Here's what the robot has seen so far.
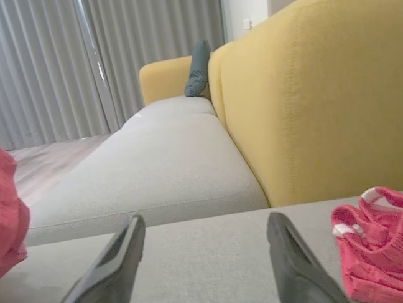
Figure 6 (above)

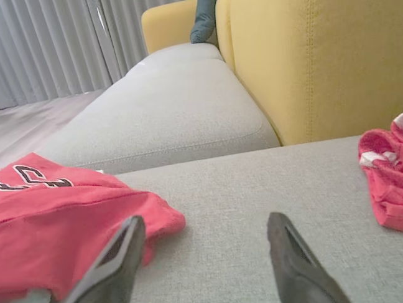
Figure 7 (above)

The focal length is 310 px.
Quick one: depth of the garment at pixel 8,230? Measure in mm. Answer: Approximately 178 millimeters
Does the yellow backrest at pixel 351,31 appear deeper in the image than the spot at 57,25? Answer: No
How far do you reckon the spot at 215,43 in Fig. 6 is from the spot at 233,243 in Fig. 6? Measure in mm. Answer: Approximately 3649 millimeters
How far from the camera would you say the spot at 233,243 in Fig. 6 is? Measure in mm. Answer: Approximately 361 millimeters
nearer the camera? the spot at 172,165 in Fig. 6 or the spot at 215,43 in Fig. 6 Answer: The spot at 172,165 in Fig. 6
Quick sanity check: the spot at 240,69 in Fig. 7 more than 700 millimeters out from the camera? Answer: Yes
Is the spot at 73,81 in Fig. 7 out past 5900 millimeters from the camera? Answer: No
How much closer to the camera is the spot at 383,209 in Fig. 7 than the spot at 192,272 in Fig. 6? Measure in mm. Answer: 76 millimeters
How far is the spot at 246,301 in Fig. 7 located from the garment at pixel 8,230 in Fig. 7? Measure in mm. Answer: Approximately 153 millimeters
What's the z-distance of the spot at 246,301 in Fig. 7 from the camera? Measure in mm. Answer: Approximately 184 millimeters
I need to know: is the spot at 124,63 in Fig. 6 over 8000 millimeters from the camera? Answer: No
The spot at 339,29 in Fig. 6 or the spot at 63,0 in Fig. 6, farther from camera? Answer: The spot at 63,0 in Fig. 6
